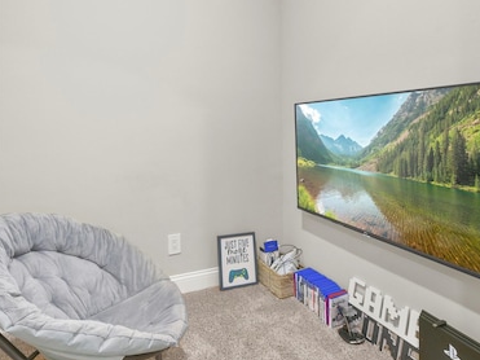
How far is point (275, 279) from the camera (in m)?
2.314
